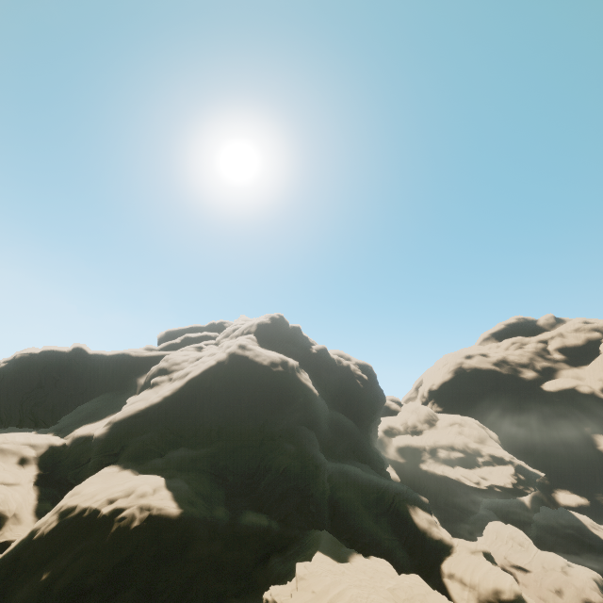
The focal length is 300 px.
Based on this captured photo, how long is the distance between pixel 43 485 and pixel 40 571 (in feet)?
39.1

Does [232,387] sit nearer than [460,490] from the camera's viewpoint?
Yes

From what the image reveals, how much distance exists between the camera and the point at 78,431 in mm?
30781

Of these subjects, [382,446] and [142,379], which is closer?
[142,379]

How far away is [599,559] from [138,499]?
73.2 meters

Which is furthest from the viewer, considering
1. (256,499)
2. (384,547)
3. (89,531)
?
(384,547)

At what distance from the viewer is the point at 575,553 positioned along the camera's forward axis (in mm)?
53062

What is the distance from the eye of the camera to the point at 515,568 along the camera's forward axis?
41156 millimetres

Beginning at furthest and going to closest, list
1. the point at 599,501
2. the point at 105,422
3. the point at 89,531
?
the point at 599,501 → the point at 105,422 → the point at 89,531

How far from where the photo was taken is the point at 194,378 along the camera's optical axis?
35.4 metres

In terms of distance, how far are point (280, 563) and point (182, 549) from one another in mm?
7324

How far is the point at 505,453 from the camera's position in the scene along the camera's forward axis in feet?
210

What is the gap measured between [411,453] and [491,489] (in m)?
19.4

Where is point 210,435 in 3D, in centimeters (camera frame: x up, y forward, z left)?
(-1472, 3306, 997)

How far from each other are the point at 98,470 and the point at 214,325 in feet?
124

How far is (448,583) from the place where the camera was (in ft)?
93.7

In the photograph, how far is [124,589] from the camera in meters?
17.9

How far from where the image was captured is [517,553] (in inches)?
1705

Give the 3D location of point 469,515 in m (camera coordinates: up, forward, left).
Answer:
(-46.66, 65.62, -36.61)

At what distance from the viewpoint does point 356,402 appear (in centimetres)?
5366

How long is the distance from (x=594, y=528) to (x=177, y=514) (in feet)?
253

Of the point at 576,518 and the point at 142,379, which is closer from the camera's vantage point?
the point at 142,379

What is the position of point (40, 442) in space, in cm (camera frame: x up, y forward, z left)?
(-1330, 2847, 2460)
